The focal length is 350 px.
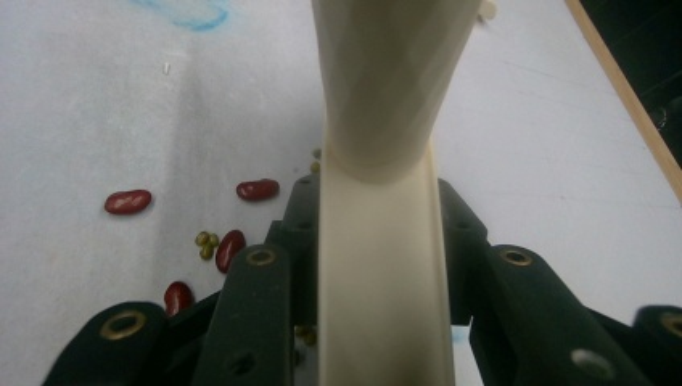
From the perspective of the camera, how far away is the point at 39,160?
117mm

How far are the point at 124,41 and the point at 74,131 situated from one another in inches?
1.97

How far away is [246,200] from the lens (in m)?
0.140

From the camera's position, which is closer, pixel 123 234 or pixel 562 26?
pixel 123 234

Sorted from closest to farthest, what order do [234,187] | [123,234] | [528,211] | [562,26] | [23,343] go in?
[23,343], [123,234], [234,187], [528,211], [562,26]

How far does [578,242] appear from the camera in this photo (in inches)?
8.41

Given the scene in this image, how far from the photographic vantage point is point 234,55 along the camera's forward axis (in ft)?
0.561

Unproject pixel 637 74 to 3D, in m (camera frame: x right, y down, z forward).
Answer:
(1.046, -0.419, 1.216)

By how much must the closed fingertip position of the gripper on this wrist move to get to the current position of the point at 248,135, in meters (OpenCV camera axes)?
(-0.049, -0.034, 0.042)

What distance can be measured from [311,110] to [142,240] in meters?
0.097

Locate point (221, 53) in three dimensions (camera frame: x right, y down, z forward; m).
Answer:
(-0.057, -0.068, 0.168)

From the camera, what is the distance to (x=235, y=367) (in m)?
0.049

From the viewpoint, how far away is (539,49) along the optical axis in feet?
1.037

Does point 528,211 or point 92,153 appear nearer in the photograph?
point 92,153

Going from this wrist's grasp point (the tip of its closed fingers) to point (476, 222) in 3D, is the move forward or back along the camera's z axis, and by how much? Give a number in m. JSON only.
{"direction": "back", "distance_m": 0.027}

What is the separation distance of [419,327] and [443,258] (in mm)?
16

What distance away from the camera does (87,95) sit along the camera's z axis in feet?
0.438

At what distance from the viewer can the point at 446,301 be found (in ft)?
0.236

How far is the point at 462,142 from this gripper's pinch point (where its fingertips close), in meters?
0.125

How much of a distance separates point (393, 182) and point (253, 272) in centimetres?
4.1

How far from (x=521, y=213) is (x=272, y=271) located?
0.182 meters

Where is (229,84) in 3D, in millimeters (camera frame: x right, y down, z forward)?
(-51, -51, 162)

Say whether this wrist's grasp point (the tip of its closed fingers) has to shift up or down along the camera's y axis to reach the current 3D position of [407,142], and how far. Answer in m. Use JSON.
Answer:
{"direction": "up", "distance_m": 0.020}

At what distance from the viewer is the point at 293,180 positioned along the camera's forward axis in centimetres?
15.3

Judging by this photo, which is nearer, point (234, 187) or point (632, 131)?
point (234, 187)

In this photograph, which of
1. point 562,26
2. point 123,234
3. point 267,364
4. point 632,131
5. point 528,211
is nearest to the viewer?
point 267,364

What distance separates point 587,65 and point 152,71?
0.389 m
